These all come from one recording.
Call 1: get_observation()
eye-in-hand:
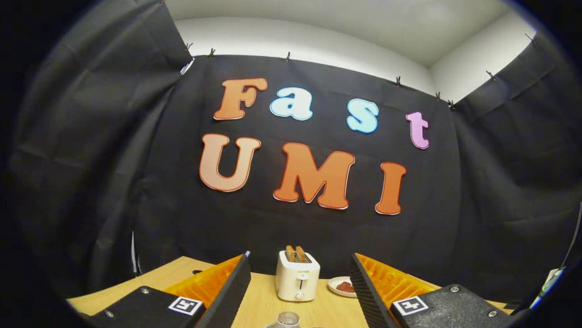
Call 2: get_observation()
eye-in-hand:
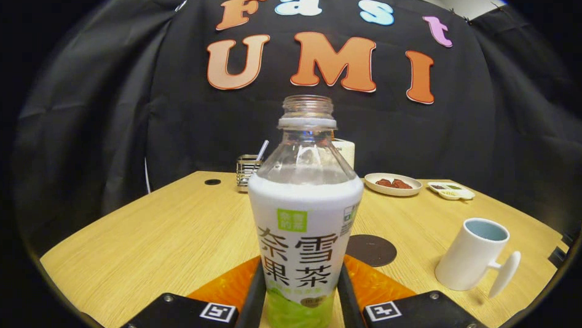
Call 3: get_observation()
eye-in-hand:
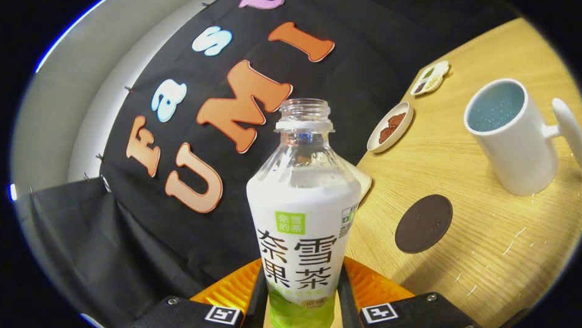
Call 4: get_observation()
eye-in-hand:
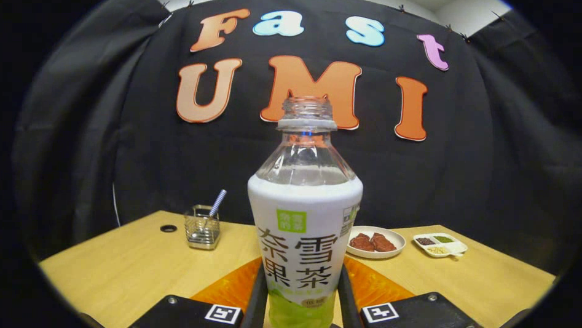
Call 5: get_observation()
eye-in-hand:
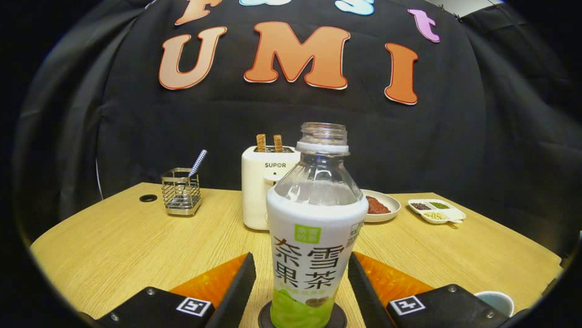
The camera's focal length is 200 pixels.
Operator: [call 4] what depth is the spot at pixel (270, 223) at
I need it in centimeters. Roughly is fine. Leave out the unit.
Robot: 9
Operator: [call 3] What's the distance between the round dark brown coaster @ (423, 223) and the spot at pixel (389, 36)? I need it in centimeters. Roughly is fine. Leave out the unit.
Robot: 89
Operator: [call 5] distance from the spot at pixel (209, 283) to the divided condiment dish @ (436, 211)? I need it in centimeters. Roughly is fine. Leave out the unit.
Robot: 52
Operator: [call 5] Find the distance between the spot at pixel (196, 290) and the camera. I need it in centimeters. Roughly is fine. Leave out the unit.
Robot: 9
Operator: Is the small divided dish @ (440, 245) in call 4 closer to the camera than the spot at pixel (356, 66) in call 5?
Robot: yes
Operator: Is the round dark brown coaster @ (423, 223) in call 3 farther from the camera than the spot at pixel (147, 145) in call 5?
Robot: no
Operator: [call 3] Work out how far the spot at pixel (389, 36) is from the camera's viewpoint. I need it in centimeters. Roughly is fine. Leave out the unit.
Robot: 64
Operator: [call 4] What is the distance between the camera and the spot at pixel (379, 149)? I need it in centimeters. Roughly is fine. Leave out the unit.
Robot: 64
